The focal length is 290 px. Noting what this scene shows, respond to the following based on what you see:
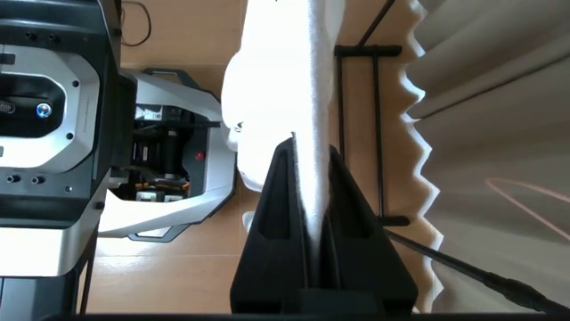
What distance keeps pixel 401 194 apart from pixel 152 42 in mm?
1241

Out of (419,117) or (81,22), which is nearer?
(81,22)

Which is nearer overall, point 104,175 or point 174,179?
point 104,175

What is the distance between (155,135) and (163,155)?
0.260 feet

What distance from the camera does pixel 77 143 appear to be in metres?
0.347

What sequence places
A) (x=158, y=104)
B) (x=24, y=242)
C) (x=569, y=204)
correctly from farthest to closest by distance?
(x=158, y=104) > (x=569, y=204) > (x=24, y=242)

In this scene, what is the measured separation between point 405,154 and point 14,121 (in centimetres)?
119.8

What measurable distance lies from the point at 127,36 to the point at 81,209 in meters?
1.166

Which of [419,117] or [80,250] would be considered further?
[419,117]

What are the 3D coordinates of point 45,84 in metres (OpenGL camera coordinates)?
(-0.287, 0.092, -0.343)

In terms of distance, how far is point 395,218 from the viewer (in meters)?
1.182

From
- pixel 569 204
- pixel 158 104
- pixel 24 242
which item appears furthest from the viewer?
pixel 158 104

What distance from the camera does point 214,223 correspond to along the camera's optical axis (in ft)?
3.834

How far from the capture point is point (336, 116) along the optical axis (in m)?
1.207

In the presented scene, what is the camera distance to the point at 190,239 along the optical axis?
3.818ft

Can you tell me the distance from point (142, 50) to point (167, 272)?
3.086ft

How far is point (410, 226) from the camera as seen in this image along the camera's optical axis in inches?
46.84

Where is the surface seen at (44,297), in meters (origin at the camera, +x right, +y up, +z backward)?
(-0.264, -0.152, -0.314)

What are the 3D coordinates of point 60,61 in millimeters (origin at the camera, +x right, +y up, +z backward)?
(-271, 120, -345)

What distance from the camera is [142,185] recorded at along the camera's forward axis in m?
1.047

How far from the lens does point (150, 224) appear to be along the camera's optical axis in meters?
0.958

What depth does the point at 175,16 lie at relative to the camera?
1.246m

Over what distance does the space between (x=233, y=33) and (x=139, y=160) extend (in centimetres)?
66.7
